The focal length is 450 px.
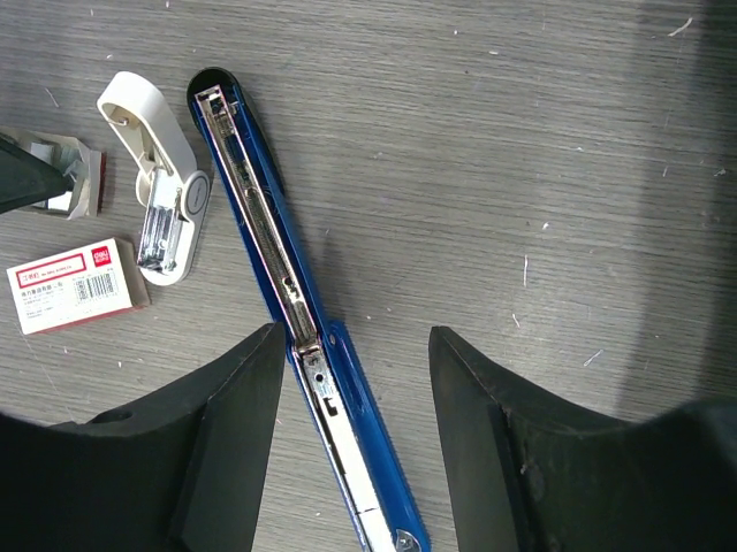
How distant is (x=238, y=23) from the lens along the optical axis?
0.235 meters

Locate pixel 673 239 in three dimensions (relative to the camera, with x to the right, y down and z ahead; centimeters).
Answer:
(15.7, -2.1, 22.6)

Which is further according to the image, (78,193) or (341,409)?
(78,193)

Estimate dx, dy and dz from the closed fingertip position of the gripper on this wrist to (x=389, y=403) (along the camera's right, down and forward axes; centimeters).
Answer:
(1.7, 4.9, 9.9)

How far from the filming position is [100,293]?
0.240 metres

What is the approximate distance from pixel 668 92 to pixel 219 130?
219 mm

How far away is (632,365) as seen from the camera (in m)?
0.234

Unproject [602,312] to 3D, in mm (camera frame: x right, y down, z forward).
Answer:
(125, 16, 233)

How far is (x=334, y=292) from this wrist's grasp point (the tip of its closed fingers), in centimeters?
9.7

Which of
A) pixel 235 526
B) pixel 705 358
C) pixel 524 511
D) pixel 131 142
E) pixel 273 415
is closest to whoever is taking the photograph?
pixel 524 511

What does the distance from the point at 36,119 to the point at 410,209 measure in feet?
0.708

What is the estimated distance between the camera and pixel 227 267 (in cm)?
25.0

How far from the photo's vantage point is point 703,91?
0.217 metres

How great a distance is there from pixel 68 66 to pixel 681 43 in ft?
1.040

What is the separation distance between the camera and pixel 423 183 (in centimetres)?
23.5

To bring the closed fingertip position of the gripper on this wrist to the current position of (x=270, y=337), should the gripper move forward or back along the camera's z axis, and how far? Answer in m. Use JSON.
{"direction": "back", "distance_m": 0.020}

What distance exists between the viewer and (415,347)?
244 mm

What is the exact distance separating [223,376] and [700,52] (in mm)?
261

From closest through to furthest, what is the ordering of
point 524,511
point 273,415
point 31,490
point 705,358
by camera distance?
point 31,490 → point 524,511 → point 273,415 → point 705,358

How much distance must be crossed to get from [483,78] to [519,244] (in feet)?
0.282

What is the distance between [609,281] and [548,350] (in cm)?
4.7

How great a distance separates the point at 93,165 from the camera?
0.807 feet

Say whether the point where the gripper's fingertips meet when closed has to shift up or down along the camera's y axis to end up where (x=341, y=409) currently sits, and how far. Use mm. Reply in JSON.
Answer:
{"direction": "down", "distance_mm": 45}

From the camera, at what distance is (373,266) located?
0.242 m

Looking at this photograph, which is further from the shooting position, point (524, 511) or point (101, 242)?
point (101, 242)

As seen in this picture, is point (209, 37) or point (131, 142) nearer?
point (131, 142)

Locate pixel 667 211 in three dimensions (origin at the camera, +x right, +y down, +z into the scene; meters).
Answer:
(0.153, -0.035, 0.225)
